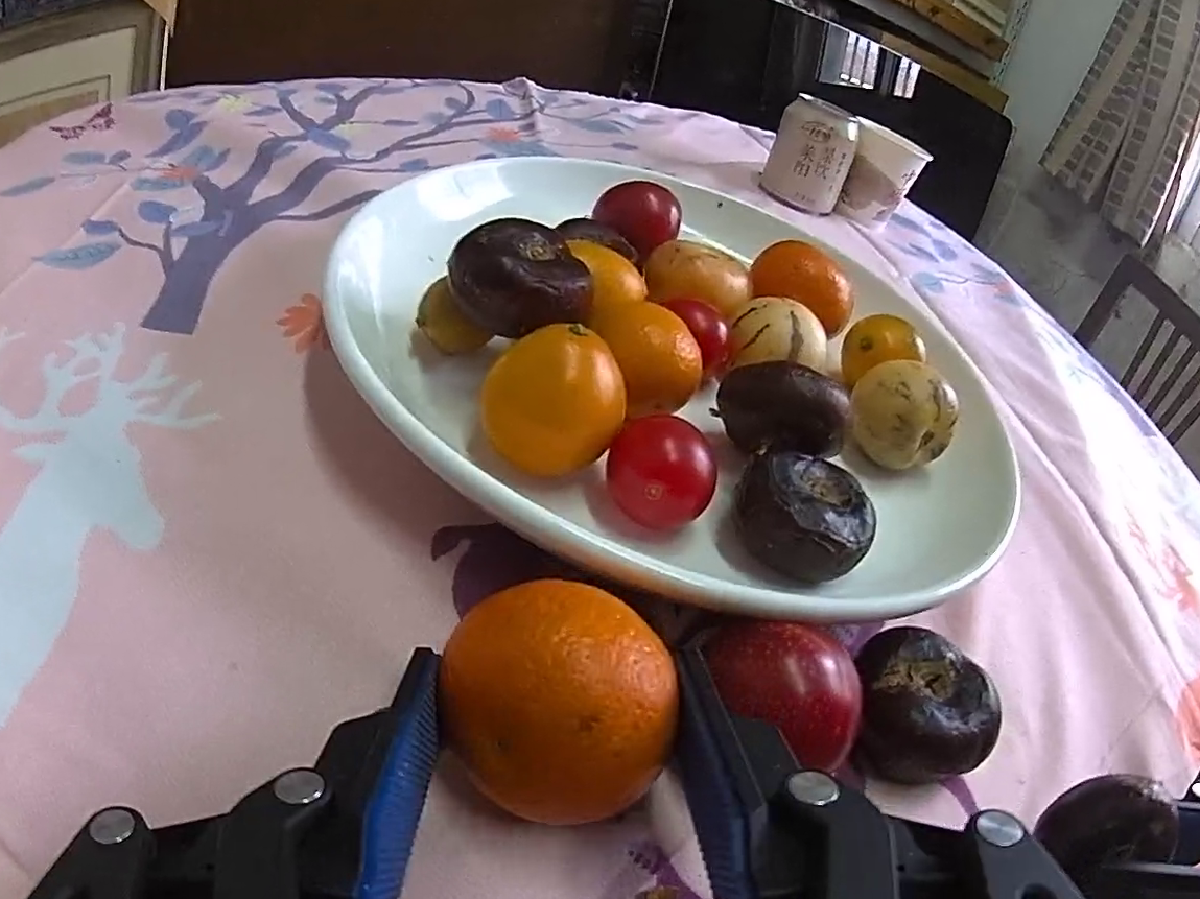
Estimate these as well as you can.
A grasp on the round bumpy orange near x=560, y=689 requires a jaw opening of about 0.041 metres.
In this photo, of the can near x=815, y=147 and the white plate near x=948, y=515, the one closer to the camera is the white plate.
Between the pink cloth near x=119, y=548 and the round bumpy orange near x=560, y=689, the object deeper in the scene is the pink cloth.
